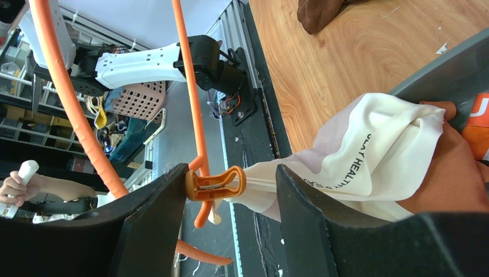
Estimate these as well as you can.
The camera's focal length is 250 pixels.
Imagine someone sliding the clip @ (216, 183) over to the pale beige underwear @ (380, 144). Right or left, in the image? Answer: right
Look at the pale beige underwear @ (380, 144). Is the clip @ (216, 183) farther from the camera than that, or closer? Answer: closer
